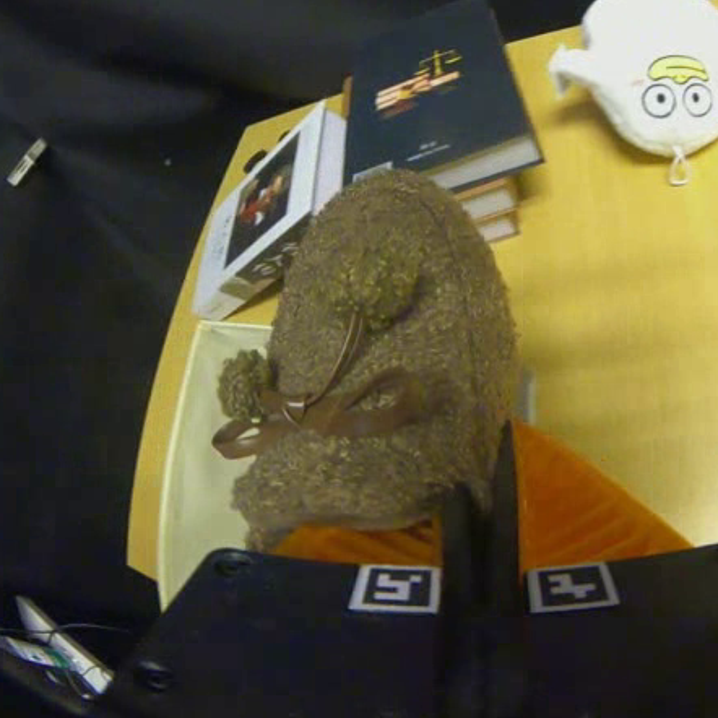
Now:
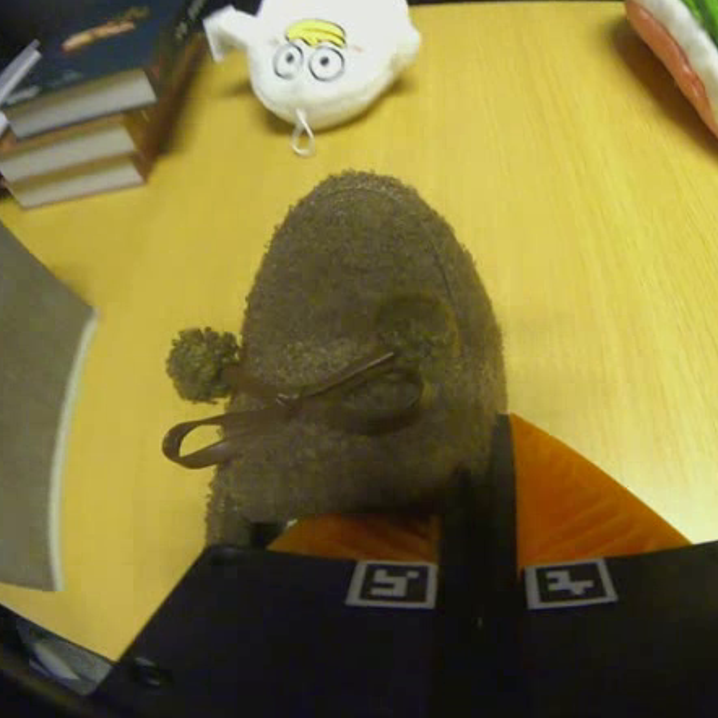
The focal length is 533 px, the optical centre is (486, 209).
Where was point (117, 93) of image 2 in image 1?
[498, 157]
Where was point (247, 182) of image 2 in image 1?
[632, 219]
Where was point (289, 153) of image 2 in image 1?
[665, 184]
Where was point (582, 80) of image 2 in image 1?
out of view
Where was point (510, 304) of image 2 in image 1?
out of view
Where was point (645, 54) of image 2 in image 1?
out of view
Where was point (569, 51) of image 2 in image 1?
out of view
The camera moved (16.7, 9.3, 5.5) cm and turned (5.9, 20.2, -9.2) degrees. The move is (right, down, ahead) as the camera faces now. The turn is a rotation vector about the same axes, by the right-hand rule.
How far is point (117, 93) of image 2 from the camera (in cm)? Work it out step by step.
In image 1: (498, 157)
Lens distortion: too large to triangulate
Estimated depth ≈ 34.9 cm
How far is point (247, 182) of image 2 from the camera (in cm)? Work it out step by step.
In image 1: (632, 219)
Lens distortion: too large to triangulate
Estimated depth ≈ 41.2 cm
